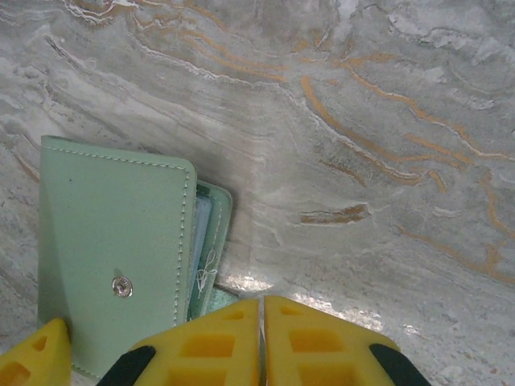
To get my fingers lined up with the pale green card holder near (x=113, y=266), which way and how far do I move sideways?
5.5 cm to the left
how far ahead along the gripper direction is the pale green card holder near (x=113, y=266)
2.4 cm
